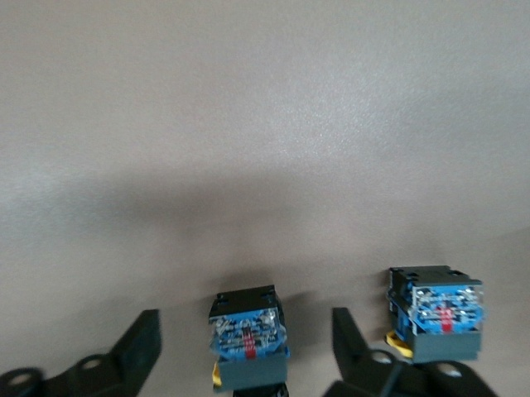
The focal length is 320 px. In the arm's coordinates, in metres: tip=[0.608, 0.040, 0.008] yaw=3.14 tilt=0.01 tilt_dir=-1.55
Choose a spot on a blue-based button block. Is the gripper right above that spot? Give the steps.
Blue-based button block: pixel (249, 335)
Going straight down, the gripper lands at: (245, 316)
Gap right in the image ≈ 0.003 m
Gap up in the image ≈ -0.001 m
Image right, in the arm's axes = (cos(yaw), sin(yaw)) = (cos(3.14), sin(3.14)) = (-1.000, 0.002)
Image up, in the arm's axes = (-sin(yaw), cos(yaw)) = (-0.002, -1.000)
Move = gap right × image right + gap up × image up = 0.003 × (-1.000, 0.002) + (-0.001) × (-0.002, -1.000) = (-0.003, 0.001) m
New position = tip + move = (0.608, 0.040) + (-0.003, 0.001) = (0.605, 0.041) m
Distance to move = √((-0.003)² + 0.001²) = 0.003 m
Lined up (within 0.02 m)? 0.003 < 0.02, so yes
